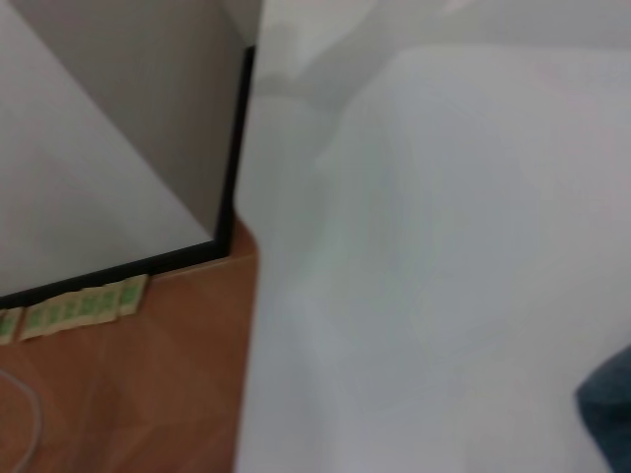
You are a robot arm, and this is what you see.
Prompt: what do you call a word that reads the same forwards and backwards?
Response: it's called a palindrome.

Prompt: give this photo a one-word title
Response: tabletop

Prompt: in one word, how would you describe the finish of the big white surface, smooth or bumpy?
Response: smooth

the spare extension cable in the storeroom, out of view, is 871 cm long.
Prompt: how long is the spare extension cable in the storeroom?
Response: the spare extension cable is 871 cm long.

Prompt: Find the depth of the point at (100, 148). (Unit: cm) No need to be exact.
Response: 118

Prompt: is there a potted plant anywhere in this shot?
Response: no, there's no potted plant in view.

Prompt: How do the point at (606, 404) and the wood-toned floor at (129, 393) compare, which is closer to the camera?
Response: point at (606, 404)

